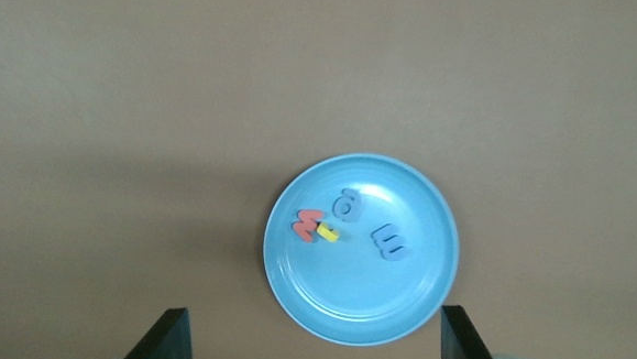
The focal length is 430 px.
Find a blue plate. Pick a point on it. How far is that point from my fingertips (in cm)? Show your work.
Where the fingertips would meet: pixel (316, 312), depth ≈ 16.4 cm
Blue plate: pixel (362, 238), depth ≈ 44.8 cm
Ahead = object depth − fingertip depth = 44.8 − 16.4 = 28.4 cm
Right of the fingertips ≈ 2.9 cm
Down from the fingertips ≈ 2.6 cm
Total distance = √(ahead² + right² + down²) = √(28.4² + 2.9² + 2.6²) = 28.7 cm
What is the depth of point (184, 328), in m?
0.144
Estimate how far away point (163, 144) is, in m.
0.448
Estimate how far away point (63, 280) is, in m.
0.453
